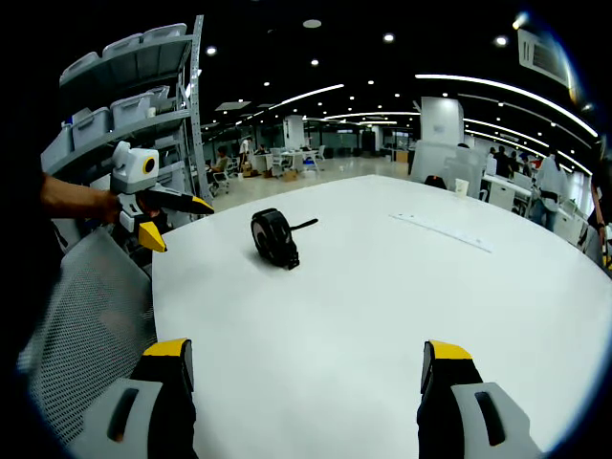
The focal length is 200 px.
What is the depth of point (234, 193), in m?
3.939
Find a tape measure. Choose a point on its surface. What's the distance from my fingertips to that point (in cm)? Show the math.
Where the fingertips would meet: at (314, 335), depth ≈ 12.5 cm
Tape measure: at (271, 229), depth ≈ 31.8 cm
Forward = object depth − fingertip depth = 31.8 − 12.5 = 19.3 cm
Right of the fingertips ≈ -6.4 cm
Down from the fingertips ≈ -8.5 cm
Total distance = √(forward² + right² + down²) = √(19.3² + (-6.4)² + (-8.5)²) = 22.0 cm
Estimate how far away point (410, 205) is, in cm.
57.7
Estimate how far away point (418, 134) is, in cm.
454.8
